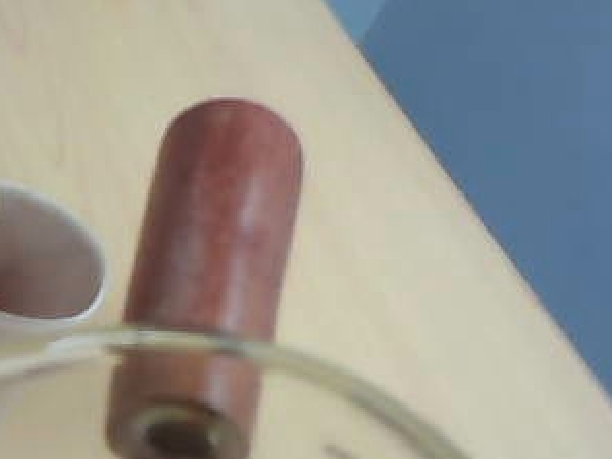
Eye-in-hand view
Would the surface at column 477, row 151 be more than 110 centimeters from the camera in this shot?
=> yes
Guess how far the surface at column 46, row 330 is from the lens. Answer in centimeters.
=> It's roughly 33.0 centimeters from the lens.
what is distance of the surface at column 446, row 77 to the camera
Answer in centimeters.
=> 242.8 centimeters, roughly.
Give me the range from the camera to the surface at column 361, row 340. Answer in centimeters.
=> Around 58.3 centimeters.
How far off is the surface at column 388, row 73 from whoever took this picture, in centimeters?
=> Depth: 263.3 centimeters.
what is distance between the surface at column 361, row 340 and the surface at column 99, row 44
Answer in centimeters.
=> That's roughly 29.6 centimeters.
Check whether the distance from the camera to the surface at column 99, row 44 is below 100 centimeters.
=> yes
